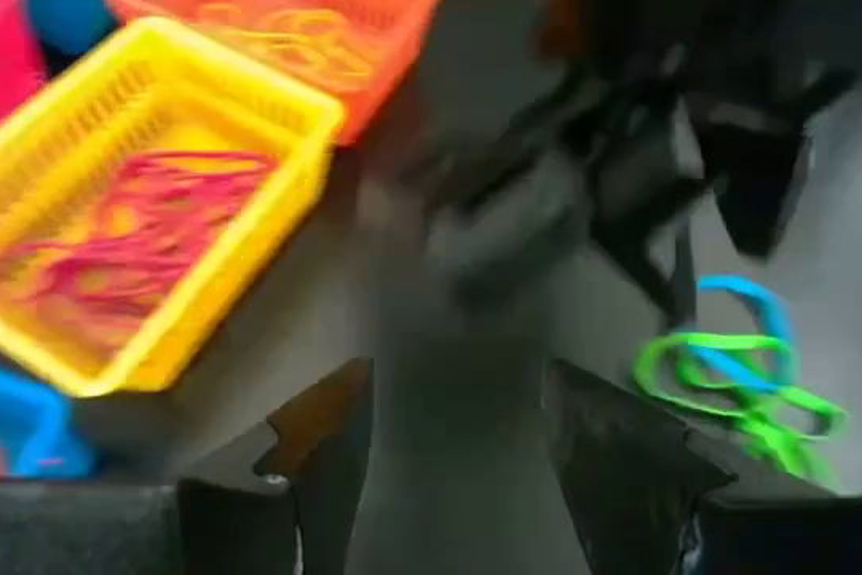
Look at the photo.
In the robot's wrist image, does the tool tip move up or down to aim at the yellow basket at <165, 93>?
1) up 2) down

1

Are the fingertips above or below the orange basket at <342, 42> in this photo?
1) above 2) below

2

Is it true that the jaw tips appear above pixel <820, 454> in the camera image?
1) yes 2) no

1

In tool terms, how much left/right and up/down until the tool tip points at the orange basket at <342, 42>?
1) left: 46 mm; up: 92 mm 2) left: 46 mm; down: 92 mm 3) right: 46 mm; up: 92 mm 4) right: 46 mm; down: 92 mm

1

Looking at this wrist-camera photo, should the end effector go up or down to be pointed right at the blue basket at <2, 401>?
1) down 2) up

1

